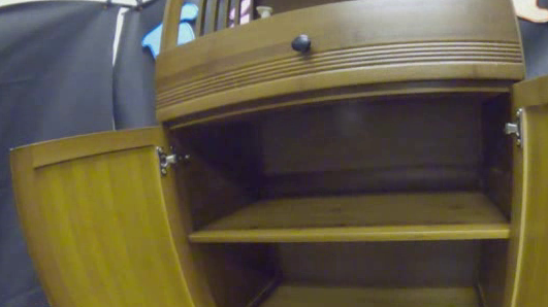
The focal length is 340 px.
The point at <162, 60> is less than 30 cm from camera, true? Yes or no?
no
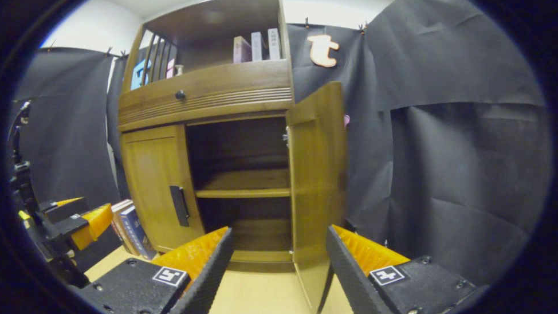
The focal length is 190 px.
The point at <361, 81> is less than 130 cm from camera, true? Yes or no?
yes
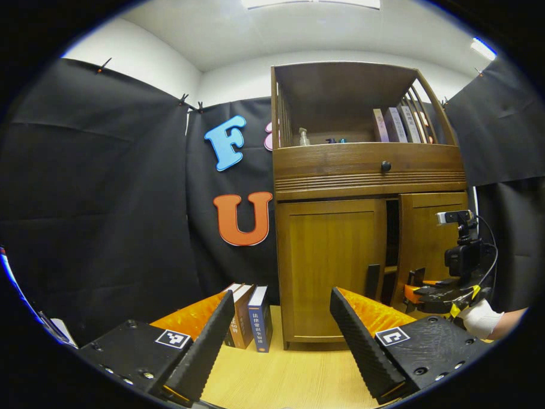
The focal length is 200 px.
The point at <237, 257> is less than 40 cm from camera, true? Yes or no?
no
